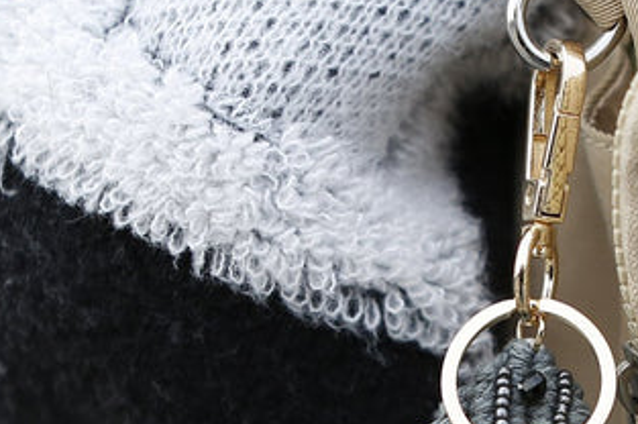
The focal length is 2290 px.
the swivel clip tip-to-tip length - 5cm.
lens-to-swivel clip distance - 40cm.
